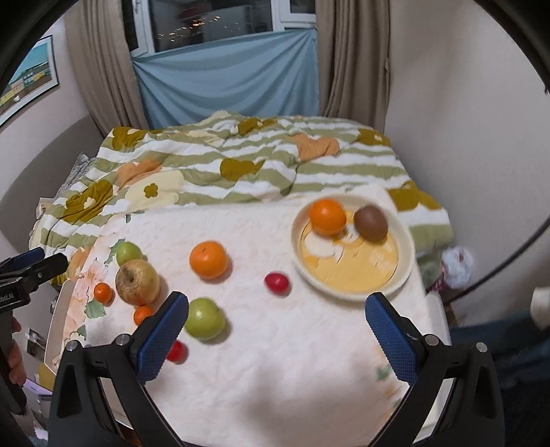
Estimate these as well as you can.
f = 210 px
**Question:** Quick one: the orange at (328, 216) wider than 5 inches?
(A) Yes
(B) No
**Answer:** B

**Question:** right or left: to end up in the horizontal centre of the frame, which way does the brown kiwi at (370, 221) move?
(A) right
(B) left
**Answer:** B

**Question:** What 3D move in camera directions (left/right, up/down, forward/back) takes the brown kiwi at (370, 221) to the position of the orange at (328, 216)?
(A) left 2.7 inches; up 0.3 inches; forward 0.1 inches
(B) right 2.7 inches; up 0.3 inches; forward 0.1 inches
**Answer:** A

